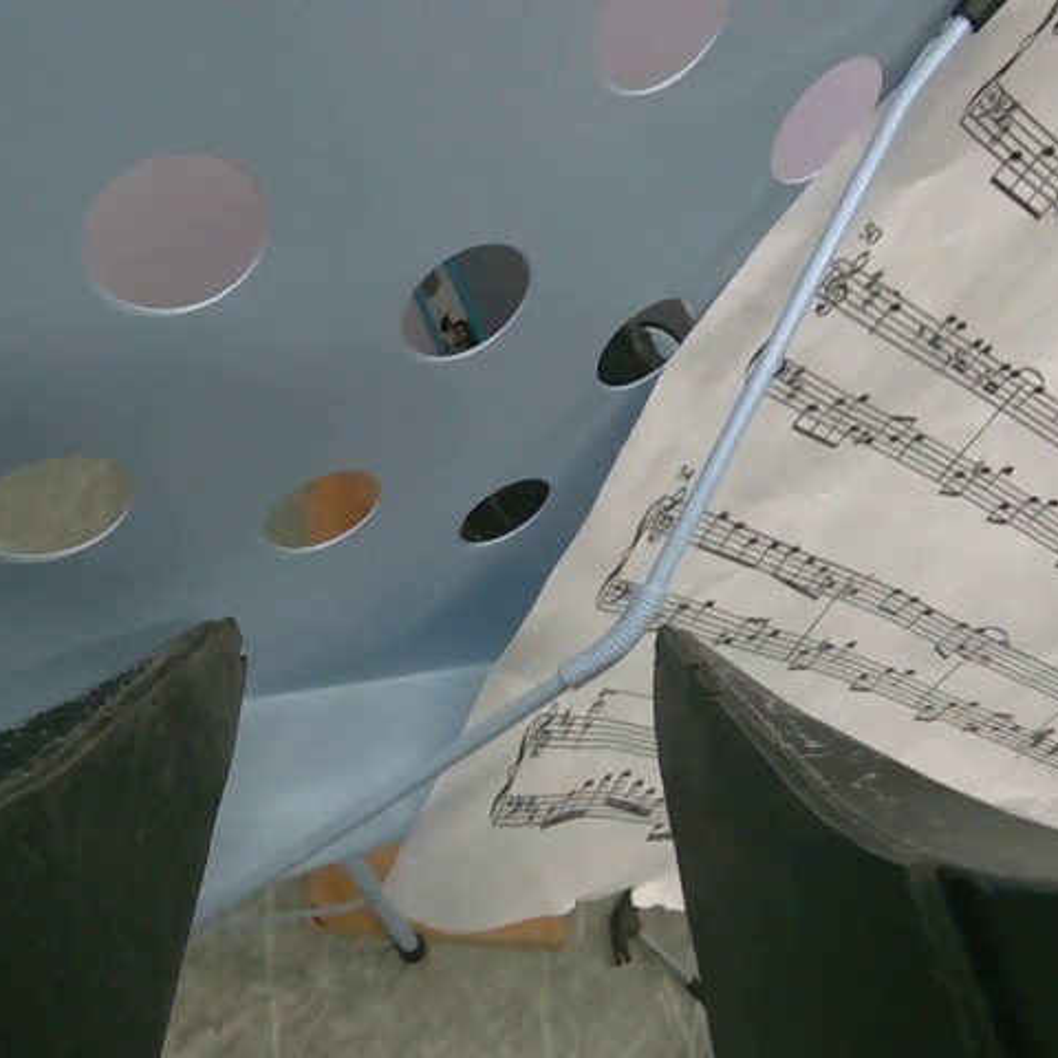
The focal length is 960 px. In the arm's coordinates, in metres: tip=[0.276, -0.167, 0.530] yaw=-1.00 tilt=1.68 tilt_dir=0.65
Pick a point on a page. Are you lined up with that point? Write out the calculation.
Page: pixel (1052, 508)
Where the gripper would land if it went straight down: (283, 811)
Gap right in the image ≈ 0.118 m
Gap up in the image ≈ 0.058 m
Image right, in the arm's axes = (cos(yaw), sin(yaw)) = (cos(-1.00), sin(-1.00)) = (0.540, -0.841)
Image up, in the arm's axes = (-sin(yaw), cos(yaw)) = (0.841, 0.540)
Move = gap right × image right + gap up × image up = 0.118 × (0.540, -0.841) + 0.058 × (0.841, 0.540) = (0.112, -0.068) m
Goal = tip + move = (0.276, -0.167) + (0.112, -0.068) = (0.388, -0.235) m
Distance to move = √(0.112² + (-0.068)²) = 0.131 m
Lined up (within 0.02 m)? 0.131 ≥ 0.02, so no
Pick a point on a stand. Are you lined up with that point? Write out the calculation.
Stand: pixel (104, 574)
Where the gripper would land if it went straight down: (283, 811)
Gap right in the image ≈ -0.050 m
Gap up in the image ≈ 0.000 m
Image right, in the arm's axes = (cos(yaw), sin(yaw)) = (cos(-1.00), sin(-1.00)) = (0.540, -0.841)
Image up, in the arm's axes = (-sin(yaw), cos(yaw)) = (0.841, 0.540)
Move = gap right × image right + gap up × image up = -0.050 × (0.540, -0.841) + 0.000 × (0.841, 0.540) = (-0.027, 0.042) m
Goal = tip + move = (0.276, -0.167) + (-0.027, 0.042) = (0.249, -0.125) m
Distance to move = √((-0.027)² + 0.042²) = 0.050 m
Lined up (within 0.02 m)? 0.050 ≥ 0.02, so no
